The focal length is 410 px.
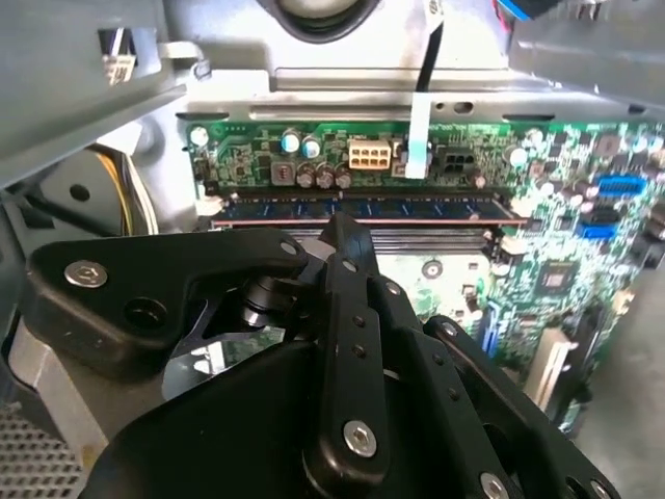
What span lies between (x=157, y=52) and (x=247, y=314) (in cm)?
12.2

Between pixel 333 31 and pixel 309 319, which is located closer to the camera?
pixel 309 319

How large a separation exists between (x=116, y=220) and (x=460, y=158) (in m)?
0.181

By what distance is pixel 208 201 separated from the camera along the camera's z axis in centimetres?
19.0

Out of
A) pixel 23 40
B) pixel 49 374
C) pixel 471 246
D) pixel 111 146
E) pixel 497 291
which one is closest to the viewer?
pixel 49 374

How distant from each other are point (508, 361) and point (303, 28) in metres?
0.225

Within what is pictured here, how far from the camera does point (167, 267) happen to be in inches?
3.17

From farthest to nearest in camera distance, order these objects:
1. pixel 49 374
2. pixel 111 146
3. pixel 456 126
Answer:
1. pixel 456 126
2. pixel 111 146
3. pixel 49 374

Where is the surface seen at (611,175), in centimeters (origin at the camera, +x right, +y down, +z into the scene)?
(13.7, -3.6, 19.9)

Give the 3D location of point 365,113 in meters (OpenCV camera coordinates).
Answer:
(0.016, -0.064, 0.195)

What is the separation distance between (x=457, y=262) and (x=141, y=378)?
7.42 inches

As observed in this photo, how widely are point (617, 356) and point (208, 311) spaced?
264 millimetres

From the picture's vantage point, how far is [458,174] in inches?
7.74

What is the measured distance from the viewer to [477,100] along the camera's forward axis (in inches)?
7.62

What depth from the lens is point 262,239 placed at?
0.107 metres

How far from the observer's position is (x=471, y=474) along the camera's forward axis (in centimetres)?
6.4

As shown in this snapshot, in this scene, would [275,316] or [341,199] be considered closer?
[275,316]

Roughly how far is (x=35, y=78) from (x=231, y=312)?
7.1 cm

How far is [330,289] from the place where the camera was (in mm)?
100

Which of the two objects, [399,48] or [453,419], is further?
[399,48]

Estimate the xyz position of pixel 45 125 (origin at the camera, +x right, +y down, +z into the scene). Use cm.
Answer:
(-6.7, -2.9, 9.5)

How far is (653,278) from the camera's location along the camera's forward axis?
22.2 centimetres

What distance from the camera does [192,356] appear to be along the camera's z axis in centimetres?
22.0
